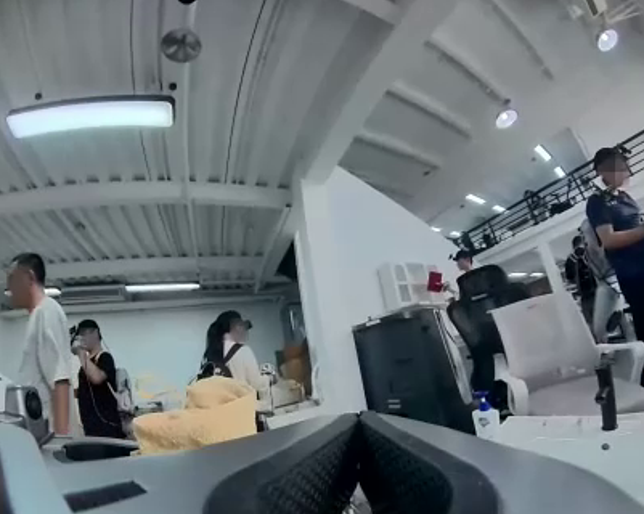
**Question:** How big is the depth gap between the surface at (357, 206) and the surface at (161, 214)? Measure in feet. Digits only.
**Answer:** 3.1

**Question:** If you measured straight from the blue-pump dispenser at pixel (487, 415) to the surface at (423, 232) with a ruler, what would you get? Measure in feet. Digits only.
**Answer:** 12.5

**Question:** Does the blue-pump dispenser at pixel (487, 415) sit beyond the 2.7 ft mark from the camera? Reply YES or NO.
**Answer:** NO

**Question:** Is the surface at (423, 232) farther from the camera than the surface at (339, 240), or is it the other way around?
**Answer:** surface at (423, 232)

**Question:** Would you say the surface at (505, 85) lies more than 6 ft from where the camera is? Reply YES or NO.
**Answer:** YES

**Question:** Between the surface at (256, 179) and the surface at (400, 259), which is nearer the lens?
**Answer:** surface at (256, 179)

